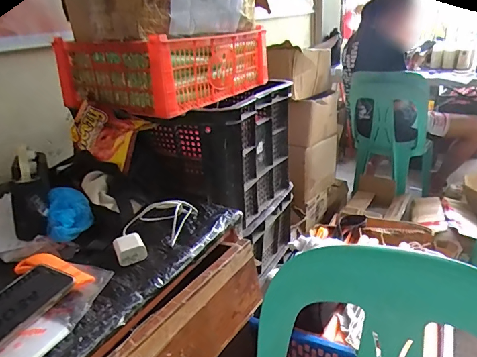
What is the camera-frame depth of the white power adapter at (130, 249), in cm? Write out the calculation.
Edge pixels: (115, 254), (145, 244)
Actual size parallel to the image plane ~ 4.8 cm
Apparent size = sqrt((145 - 115)**2 + (254 - 244)**2) = 32 px
Focal length ~ 380 px
Distance from the camera = focal length * actual size / apparent size = 380 * 4.8 / 32 = 57.0 cm
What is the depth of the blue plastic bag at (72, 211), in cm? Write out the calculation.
Edge pixels: (67, 187), (67, 242)
Actual size parallel to the image plane ~ 9.4 cm
Apparent size = 242 - 187 = 55 px
Distance from the camera = focal length * actual size / apparent size = 380 * 9.4 / 55 = 64.9 cm
